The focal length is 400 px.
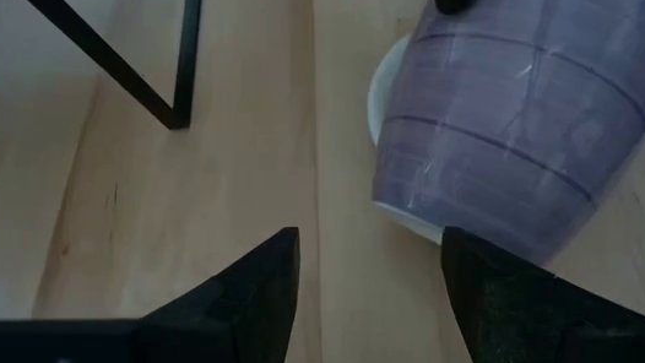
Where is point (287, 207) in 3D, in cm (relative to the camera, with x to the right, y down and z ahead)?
(-1.6, 1.2, 18.8)

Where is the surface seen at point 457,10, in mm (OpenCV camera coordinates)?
(41, -52, 118)

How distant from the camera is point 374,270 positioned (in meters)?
0.17

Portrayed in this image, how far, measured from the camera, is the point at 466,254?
0.09m

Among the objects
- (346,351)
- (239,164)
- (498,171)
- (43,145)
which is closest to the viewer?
(498,171)

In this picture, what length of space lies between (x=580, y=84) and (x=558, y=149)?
19 millimetres

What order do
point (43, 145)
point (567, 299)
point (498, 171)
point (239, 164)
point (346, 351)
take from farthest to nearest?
point (43, 145)
point (239, 164)
point (346, 351)
point (498, 171)
point (567, 299)

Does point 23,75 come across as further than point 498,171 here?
Yes

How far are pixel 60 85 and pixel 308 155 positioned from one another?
17.5cm

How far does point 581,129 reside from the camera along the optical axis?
0.346ft

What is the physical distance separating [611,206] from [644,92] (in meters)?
0.07

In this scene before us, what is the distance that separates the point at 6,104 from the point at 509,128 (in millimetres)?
294

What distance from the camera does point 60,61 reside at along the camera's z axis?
0.870 feet

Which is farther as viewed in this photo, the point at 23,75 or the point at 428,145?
the point at 23,75

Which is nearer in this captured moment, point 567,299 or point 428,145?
point 567,299

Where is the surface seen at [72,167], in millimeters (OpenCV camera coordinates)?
(-138, -8, 225)

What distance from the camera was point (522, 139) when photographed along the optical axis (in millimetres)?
106

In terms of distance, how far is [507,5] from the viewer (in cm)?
11.1

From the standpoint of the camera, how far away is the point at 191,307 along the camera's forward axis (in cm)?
6.4

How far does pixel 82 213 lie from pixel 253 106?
0.343 feet

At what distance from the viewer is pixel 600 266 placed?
0.15 m

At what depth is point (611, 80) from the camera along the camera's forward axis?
0.343 feet

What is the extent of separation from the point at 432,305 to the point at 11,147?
251 millimetres
